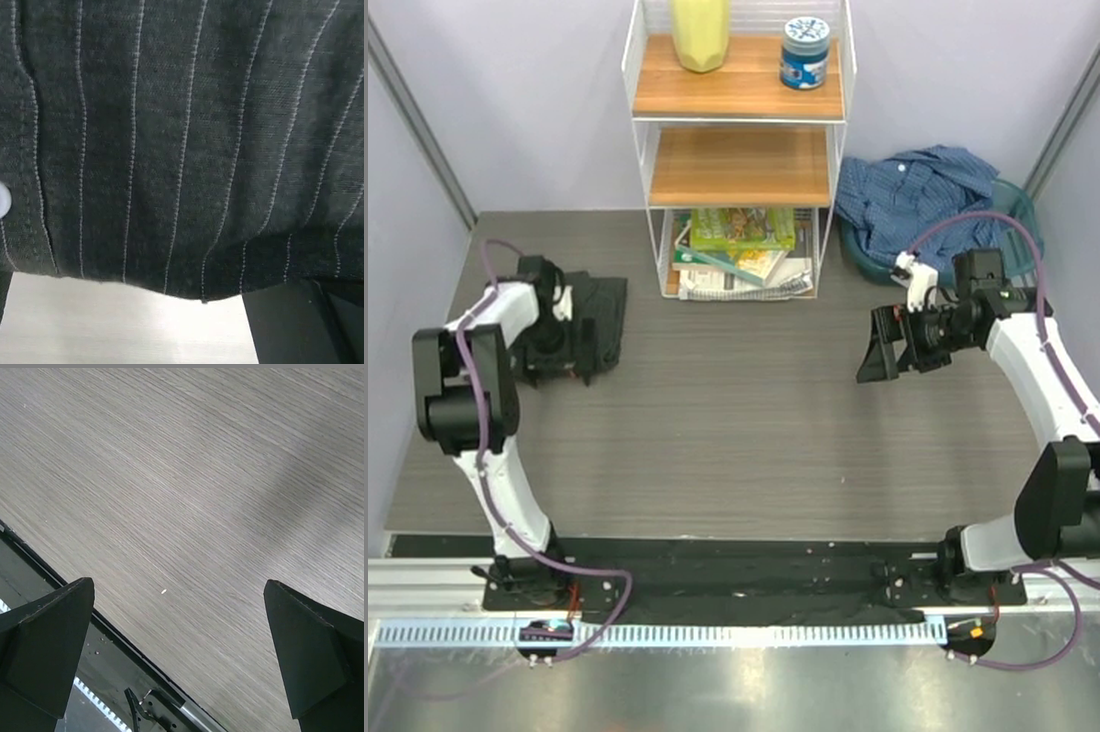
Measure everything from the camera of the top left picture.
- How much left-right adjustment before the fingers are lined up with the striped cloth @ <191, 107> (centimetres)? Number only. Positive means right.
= +1.6
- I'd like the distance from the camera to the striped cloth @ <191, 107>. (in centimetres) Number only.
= 8.6
